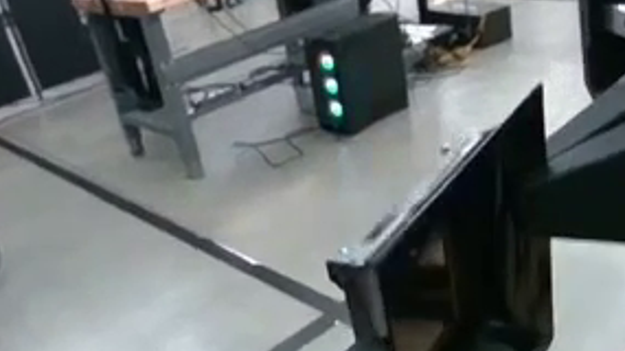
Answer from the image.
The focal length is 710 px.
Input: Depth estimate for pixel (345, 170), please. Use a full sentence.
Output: The camera sees pixel (345, 170) at a depth of 3.24 meters.
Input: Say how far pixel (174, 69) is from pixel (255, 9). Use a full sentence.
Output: The actual distance between pixel (174, 69) and pixel (255, 9) is close to 0.83 meters.
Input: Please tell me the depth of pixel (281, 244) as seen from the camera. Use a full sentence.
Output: The distance from the camera to pixel (281, 244) is 2.72 meters.
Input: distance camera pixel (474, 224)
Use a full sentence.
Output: The z-distance from the camera to pixel (474, 224) is 0.12 meters.
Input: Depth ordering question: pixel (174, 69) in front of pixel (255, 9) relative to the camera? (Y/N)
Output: Y
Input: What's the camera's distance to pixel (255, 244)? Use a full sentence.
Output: The distance between the lens and pixel (255, 244) is 2.76 meters.
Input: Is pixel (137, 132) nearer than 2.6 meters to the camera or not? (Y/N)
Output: N
